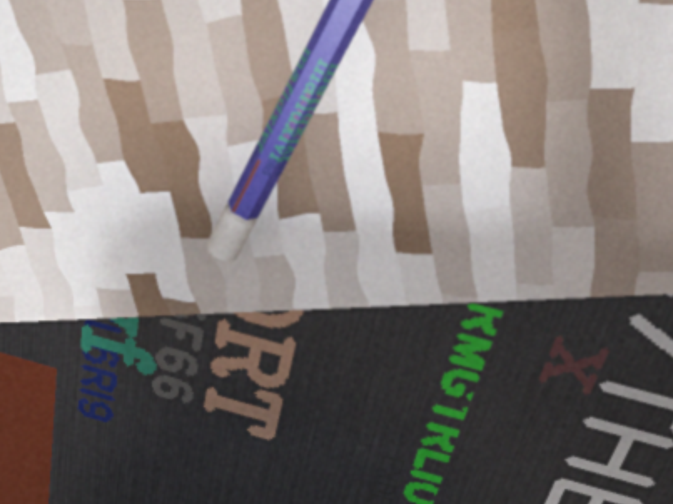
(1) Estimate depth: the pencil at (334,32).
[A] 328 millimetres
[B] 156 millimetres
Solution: B
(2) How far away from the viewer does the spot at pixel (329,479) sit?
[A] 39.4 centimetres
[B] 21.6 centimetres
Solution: B
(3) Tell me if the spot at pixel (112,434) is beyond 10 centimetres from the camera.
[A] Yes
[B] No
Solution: A
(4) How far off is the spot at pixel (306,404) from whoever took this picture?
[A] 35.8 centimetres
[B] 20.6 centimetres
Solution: B
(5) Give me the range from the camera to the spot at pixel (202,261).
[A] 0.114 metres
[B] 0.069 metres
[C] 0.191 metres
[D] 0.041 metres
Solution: C
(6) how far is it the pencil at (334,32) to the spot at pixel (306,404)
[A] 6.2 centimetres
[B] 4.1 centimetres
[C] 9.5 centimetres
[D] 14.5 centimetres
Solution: C
